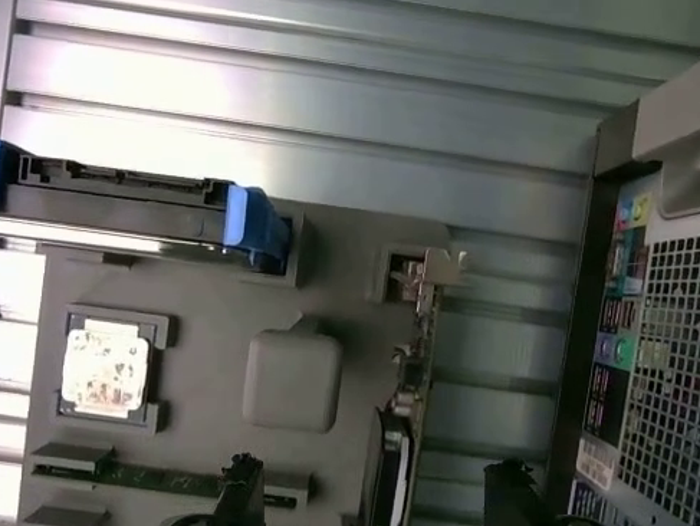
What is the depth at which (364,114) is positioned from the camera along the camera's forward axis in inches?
12.73

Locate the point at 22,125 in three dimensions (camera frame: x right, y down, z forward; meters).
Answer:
(-0.186, -0.078, 0.321)

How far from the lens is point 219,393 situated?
31.0 cm

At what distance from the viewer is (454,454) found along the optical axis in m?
0.317

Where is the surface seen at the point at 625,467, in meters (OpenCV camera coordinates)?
(0.127, 0.094, 0.254)

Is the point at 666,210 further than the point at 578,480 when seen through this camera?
No

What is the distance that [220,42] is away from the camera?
325mm

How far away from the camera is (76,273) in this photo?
1.017ft

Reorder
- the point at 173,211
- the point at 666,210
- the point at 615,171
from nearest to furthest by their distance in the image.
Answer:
the point at 173,211 → the point at 666,210 → the point at 615,171

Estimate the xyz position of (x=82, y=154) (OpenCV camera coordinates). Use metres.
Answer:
(-0.151, -0.061, 0.321)

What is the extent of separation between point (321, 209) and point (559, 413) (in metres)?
0.172

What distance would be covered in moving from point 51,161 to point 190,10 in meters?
0.196

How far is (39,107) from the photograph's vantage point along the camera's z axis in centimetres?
32.5

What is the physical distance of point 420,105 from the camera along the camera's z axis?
0.324m

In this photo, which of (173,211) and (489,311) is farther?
(489,311)

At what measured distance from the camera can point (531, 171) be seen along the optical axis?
323 millimetres

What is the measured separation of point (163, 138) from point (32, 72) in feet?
0.276

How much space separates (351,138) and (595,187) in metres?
0.135

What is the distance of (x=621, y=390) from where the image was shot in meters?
0.270

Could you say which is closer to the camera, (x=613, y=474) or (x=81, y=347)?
(x=613, y=474)

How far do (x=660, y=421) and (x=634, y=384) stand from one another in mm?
27

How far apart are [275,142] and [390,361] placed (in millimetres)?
138

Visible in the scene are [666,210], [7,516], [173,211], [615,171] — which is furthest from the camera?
[7,516]
